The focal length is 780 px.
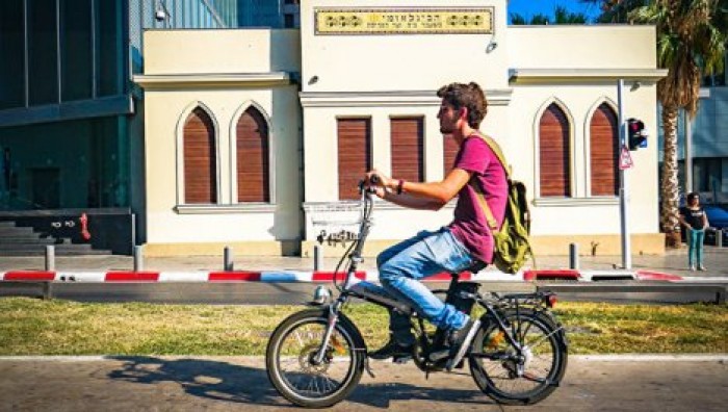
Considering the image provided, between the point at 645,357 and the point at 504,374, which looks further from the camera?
the point at 645,357

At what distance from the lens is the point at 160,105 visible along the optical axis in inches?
819

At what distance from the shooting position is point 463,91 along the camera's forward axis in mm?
5043

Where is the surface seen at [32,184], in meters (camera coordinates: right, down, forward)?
(-10.16, -0.65, 23.80)

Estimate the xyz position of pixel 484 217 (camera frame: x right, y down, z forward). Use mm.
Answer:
(756, 75, 4883)

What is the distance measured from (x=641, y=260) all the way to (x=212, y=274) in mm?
10580

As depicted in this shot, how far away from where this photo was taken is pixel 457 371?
5.93m

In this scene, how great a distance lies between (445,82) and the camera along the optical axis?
810 inches

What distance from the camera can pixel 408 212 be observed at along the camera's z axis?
20.5m

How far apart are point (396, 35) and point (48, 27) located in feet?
38.1

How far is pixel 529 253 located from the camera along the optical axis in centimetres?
504

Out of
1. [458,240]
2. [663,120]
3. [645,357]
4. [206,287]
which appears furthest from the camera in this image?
[663,120]

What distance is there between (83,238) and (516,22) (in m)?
17.1

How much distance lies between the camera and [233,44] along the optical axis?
20906 millimetres

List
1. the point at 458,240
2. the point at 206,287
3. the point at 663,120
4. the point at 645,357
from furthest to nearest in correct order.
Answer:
the point at 663,120 → the point at 206,287 → the point at 645,357 → the point at 458,240

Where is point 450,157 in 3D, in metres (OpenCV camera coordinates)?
(2.30, -1.28, 20.59)

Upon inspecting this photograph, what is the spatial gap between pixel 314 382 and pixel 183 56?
56.5 ft

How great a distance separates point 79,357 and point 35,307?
11.5ft

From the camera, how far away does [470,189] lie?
4.91 m

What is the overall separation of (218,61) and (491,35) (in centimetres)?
731

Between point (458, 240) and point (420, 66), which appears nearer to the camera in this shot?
point (458, 240)

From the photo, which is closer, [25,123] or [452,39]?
[452,39]

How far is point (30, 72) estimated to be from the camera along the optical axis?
2480 centimetres
